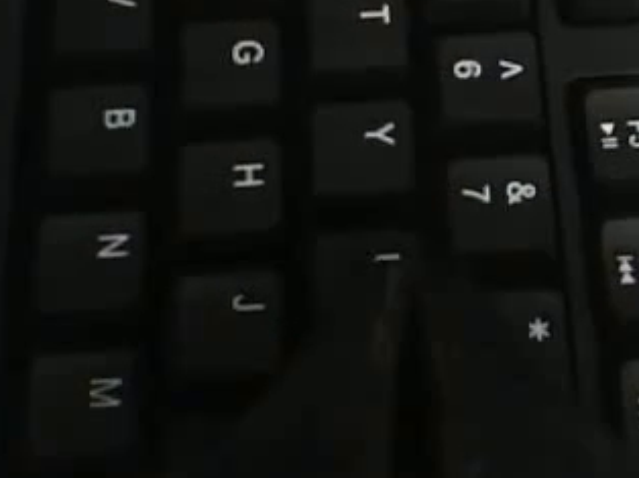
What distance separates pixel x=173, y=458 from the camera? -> 13.7 centimeters
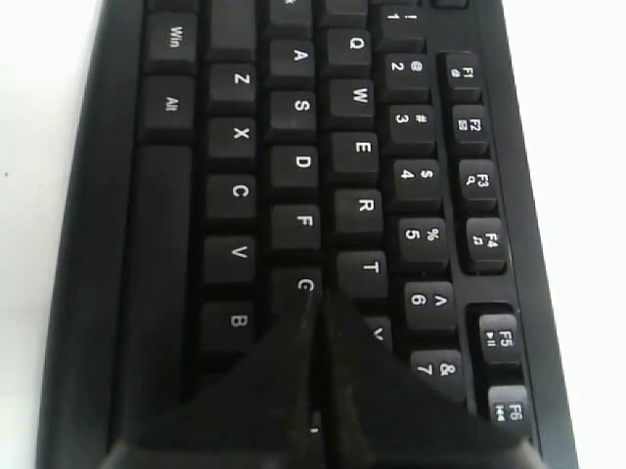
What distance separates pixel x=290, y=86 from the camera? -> 15.5 centimeters
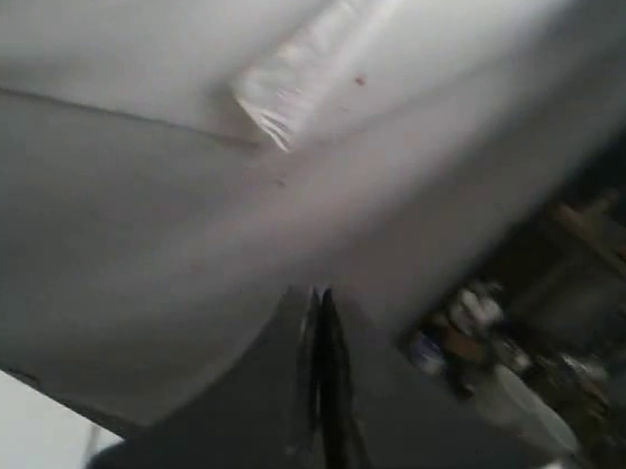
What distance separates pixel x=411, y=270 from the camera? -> 120.2 centimeters
